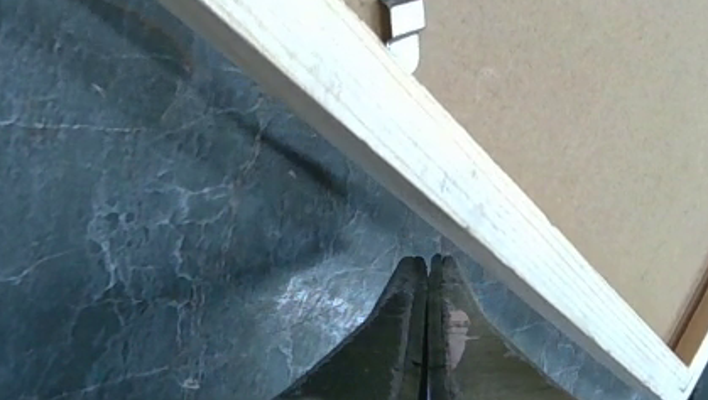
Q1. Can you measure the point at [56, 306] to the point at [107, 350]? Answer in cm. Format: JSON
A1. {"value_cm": 1.3}

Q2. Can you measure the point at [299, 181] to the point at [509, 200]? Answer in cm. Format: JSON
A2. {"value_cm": 4.2}

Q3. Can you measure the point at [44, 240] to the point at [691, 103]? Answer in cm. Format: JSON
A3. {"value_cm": 18.1}

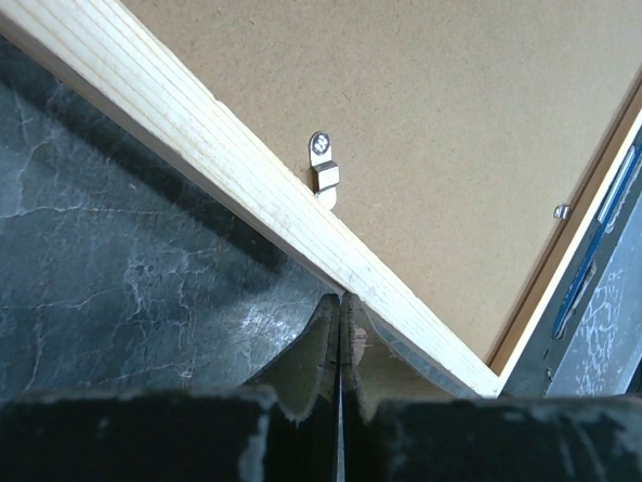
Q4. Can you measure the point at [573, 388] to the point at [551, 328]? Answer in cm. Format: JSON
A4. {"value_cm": 15.4}

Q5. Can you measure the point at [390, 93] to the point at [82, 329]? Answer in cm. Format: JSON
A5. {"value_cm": 10.9}

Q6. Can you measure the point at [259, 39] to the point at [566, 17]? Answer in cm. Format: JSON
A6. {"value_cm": 17.4}

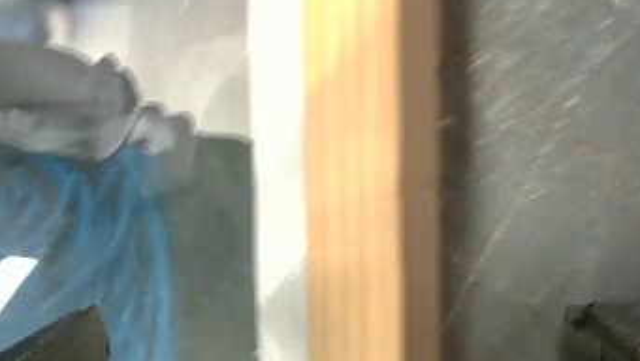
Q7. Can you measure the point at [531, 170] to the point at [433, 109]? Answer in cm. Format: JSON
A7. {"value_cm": 2.3}

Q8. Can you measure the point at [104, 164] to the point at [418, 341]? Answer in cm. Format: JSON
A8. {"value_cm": 9.3}

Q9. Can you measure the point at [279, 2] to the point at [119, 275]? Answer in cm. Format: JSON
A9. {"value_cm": 8.0}

